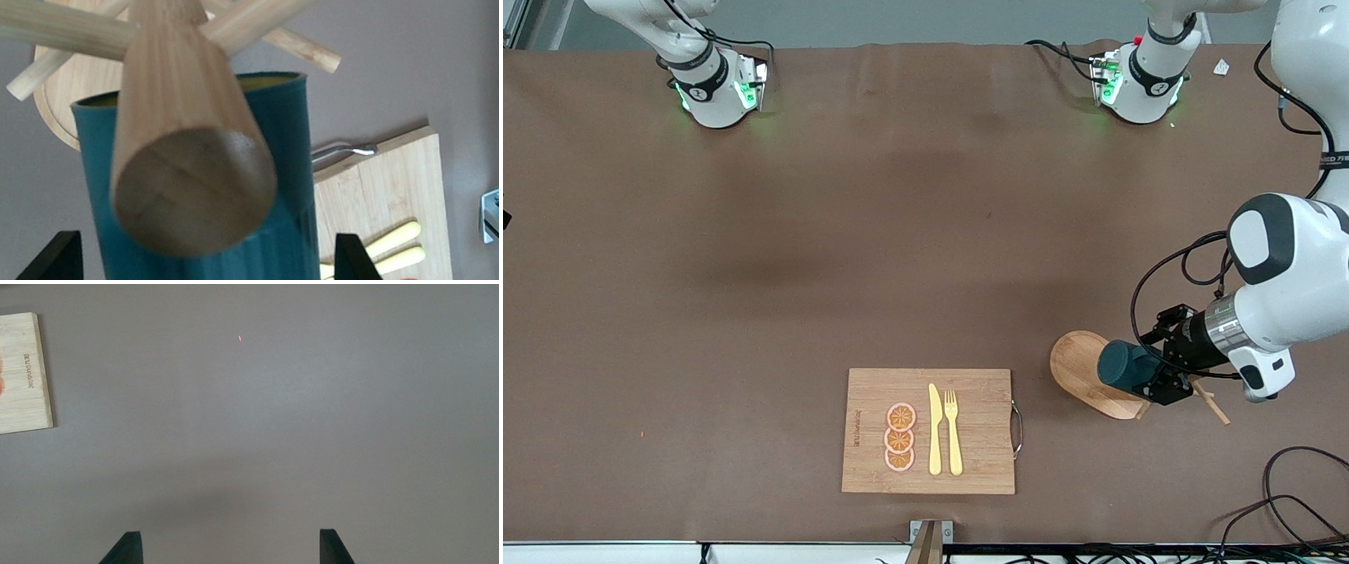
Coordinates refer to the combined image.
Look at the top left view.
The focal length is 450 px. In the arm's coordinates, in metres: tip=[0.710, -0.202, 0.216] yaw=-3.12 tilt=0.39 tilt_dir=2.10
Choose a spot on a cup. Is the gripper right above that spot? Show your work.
Cup: pixel (291, 191)
Going straight down, the gripper lands at: (167, 59)
Error right in the image ≈ 0.017 m
Error up in the image ≈ 0.058 m, after correcting for the viewing angle (in raw pixels, the point is below the landing spot)
Image right, in the arm's axes = (cos(yaw), sin(yaw)) = (cos(-3.12), sin(-3.12)) = (-1.000, -0.022)
Image up, in the arm's axes = (-sin(yaw), cos(yaw)) = (0.022, -1.000)
Move = error right * image right + error up * image up = 0.017 * (-1.000, -0.022) + 0.058 * (0.022, -1.000) = (-0.016, -0.058) m
Target = tip + move = (0.710, -0.202) + (-0.016, -0.058) = (0.694, -0.260) m
Length of the move = sqrt((-0.016)^2 + (-0.058)^2) = 0.060 m
Lined up (within 0.02 m)? 0.060 >= 0.02, so no
